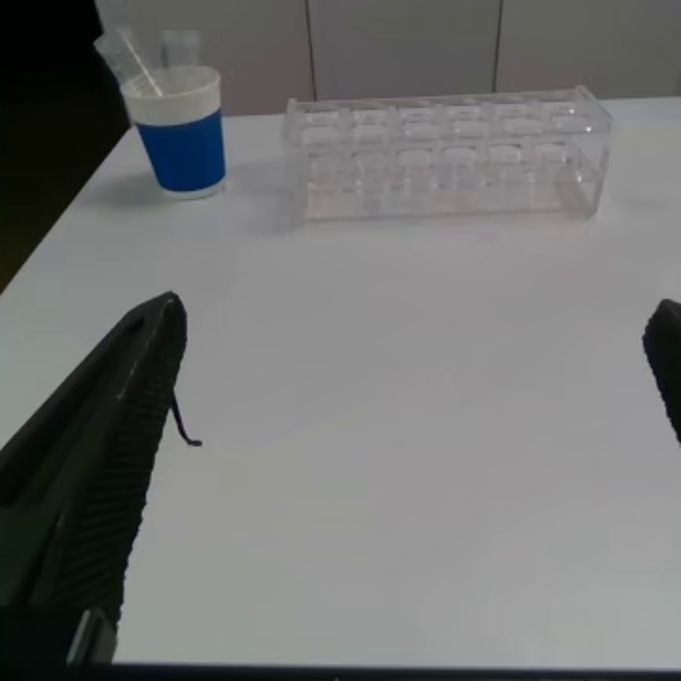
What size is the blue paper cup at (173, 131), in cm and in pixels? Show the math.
Physical size: about 10.4 cm
Endpoints: (170, 69), (178, 197)
Size in the image = sqrt((178 - 170)^2 + (197 - 69)^2) = 128 px
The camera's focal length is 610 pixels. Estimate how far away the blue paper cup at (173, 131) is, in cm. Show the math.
Depth = focal length * physical size / size in the image = 610 * 10.4 / 128 = 49.6 cm
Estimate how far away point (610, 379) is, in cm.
34.0
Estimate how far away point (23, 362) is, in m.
0.375
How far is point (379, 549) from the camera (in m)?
0.270
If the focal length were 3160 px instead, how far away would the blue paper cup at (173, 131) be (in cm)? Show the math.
Depth = focal length * physical size / size in the image = 3160 * 10.4 / 128 = 256.8 cm
